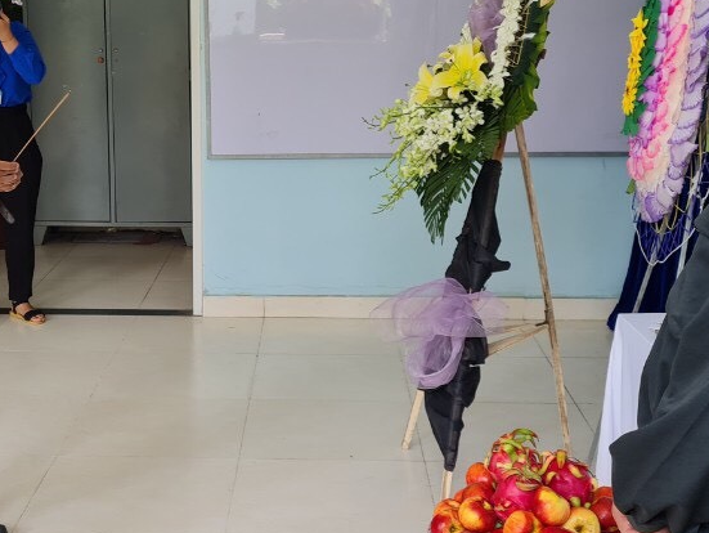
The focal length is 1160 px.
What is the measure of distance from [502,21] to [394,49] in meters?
2.18

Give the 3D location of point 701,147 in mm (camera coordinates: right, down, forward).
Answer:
(933, -324, 3225)

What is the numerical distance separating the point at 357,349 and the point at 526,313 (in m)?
0.91

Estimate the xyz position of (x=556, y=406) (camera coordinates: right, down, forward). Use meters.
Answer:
(0.72, 0.50, 4.25)

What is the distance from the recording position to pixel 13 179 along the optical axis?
9.09 feet

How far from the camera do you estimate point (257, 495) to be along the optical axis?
342cm

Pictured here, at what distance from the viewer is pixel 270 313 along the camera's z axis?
5379mm

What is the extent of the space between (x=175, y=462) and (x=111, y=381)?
86 centimetres

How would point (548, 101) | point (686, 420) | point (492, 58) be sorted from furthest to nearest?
point (548, 101) → point (492, 58) → point (686, 420)

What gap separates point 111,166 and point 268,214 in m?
2.05

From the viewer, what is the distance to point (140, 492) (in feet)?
11.2

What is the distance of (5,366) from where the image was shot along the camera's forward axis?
14.9 feet

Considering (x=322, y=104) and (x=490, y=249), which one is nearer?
(x=490, y=249)

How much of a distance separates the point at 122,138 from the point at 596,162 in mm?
3029

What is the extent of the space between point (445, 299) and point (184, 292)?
2962 millimetres

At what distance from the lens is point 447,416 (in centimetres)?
315

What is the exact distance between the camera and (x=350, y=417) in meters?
4.09

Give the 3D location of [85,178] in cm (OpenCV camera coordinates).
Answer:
(-166, -54, 699)

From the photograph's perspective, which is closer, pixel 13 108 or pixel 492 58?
pixel 492 58

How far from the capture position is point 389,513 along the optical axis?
3.32 metres

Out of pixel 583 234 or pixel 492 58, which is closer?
pixel 492 58

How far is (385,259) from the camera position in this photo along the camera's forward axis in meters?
5.32

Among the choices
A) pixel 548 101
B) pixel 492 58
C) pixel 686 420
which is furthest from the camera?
pixel 548 101
